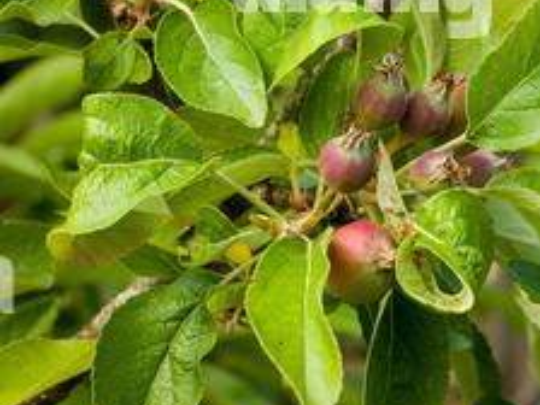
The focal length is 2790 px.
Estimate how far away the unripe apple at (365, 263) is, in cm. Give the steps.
Endpoints: (361, 219), (361, 306)
True size ≈ 2.4 cm
Apparent size = 306 - 219 = 87 px
Distance = focal length · true size / apparent size = 2790 · 2.4 / 87 = 77.0 cm
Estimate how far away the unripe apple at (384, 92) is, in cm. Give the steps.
Endpoints: (400, 57), (364, 130)
True size ≈ 2.3 cm
Apparent size = √((400 - 364)² + (130 - 57)²) = 81 px
Distance = focal length · true size / apparent size = 2790 · 2.3 / 81 = 79.2 cm
